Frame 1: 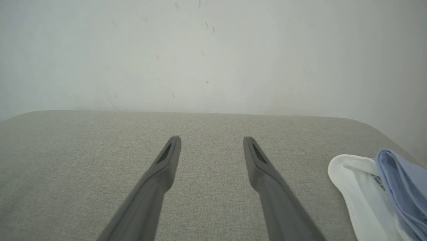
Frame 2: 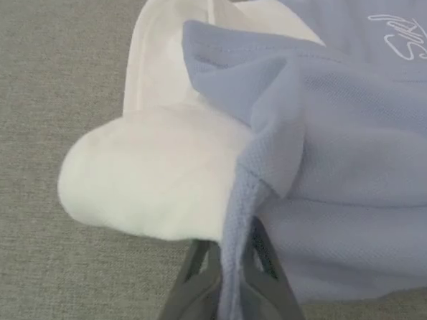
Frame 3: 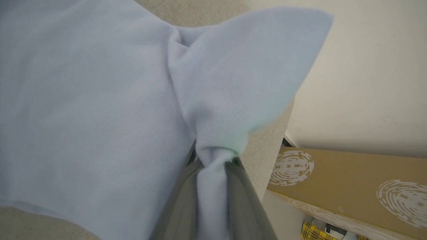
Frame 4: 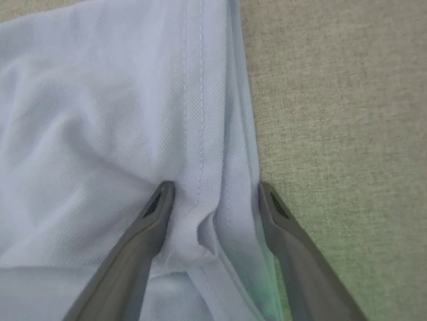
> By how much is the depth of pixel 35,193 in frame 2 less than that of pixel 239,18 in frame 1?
25.6cm
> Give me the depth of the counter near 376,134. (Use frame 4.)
8.8cm
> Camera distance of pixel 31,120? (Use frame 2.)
20.2cm
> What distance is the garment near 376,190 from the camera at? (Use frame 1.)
21.4cm
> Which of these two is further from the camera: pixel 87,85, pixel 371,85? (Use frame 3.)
pixel 371,85
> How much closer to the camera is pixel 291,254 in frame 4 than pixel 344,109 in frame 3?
47.2cm
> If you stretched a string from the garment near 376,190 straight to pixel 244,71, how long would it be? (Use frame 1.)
40.2cm
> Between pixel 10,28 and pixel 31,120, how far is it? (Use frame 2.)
9.6cm
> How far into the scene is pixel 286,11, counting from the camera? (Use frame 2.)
23.8cm
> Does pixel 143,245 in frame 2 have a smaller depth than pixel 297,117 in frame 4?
no
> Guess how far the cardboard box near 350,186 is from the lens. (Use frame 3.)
52.0cm
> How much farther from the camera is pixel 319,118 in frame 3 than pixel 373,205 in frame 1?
43.7cm
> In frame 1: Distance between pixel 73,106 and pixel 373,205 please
94.9cm
